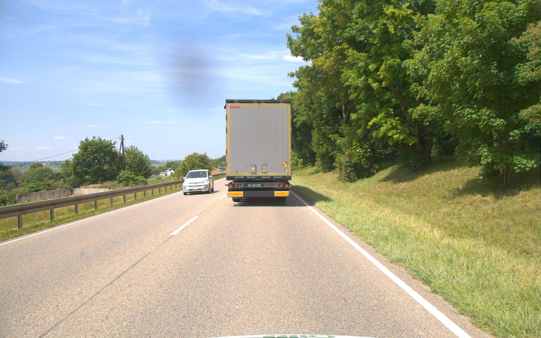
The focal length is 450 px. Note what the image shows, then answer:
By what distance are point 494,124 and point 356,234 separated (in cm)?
771

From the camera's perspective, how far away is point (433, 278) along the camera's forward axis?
5.97m

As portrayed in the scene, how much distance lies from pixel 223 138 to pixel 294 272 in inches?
427

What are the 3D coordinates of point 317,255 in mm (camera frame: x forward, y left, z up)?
(7912, -737, -1481)

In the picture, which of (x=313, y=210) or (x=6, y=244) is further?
(x=313, y=210)

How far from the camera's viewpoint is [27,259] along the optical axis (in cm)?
829

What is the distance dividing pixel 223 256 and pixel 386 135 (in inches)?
879

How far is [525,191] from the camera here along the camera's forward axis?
15445 millimetres

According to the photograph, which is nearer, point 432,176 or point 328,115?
point 432,176

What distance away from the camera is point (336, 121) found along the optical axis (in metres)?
47.0

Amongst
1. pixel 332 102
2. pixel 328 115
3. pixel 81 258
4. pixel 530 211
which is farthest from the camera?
pixel 328 115

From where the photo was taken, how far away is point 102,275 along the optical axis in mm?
6547

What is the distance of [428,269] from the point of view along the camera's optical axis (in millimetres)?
6428

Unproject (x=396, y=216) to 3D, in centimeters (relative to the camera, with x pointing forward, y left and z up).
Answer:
(1378, -368, -146)

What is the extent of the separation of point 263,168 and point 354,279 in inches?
433

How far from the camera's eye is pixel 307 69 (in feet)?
135

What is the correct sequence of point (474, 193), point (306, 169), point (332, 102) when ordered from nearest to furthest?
1. point (474, 193)
2. point (332, 102)
3. point (306, 169)

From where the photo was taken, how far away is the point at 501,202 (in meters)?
15.1

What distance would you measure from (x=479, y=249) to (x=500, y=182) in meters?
9.81

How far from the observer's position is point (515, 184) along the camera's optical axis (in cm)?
1658

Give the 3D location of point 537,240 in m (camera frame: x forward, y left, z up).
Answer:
(9.80, -5.65, -1.52)

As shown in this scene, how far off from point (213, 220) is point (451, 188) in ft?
39.2

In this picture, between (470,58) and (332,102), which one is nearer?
(470,58)
